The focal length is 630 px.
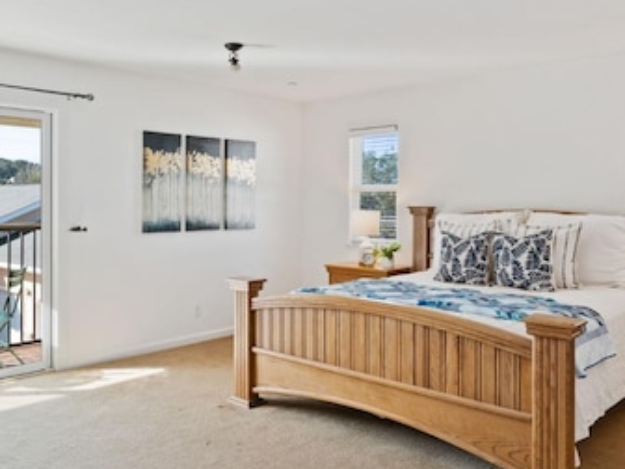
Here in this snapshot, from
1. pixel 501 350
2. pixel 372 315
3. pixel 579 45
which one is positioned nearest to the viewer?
pixel 501 350

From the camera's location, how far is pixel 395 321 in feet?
10.5

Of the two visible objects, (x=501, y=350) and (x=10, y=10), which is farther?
(x=10, y=10)

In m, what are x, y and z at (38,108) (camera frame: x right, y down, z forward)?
(-1.97, -0.91, 4.41)

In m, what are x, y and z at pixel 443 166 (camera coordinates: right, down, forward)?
(1.12, -0.59, 5.34)

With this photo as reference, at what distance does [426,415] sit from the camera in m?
3.08

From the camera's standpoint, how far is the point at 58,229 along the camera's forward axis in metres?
4.55

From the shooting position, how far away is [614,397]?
127 inches

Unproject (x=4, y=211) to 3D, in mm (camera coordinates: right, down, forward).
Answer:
(-2282, -178, 4575)

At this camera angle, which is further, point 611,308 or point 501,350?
point 611,308

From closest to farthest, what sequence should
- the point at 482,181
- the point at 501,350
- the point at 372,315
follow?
1. the point at 501,350
2. the point at 372,315
3. the point at 482,181

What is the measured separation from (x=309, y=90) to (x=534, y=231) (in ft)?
8.03

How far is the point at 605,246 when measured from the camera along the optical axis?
4.19 meters

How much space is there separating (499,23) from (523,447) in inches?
92.1

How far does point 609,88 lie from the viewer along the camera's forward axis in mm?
4444

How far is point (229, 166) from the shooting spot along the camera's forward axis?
5728mm

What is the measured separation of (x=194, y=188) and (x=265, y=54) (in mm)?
1550

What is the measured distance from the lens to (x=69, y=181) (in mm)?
4580

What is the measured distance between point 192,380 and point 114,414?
2.45 feet

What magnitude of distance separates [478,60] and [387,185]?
1.55 metres

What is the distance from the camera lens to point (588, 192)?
4591 mm

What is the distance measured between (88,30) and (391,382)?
107 inches
